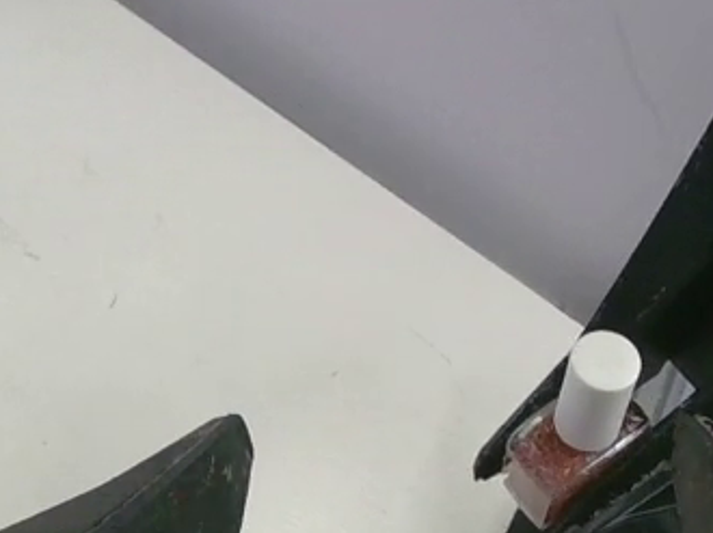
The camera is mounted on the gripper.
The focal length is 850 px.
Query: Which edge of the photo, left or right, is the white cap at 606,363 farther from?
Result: Left.
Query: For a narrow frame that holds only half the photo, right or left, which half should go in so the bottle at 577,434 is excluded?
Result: Left.
